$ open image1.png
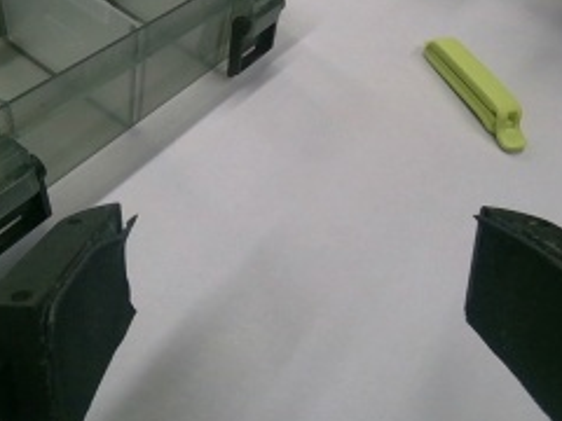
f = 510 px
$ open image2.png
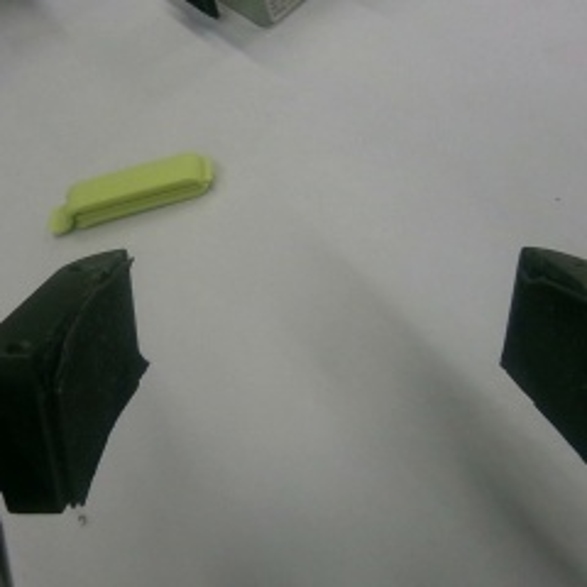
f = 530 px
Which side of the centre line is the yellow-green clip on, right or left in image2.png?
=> left
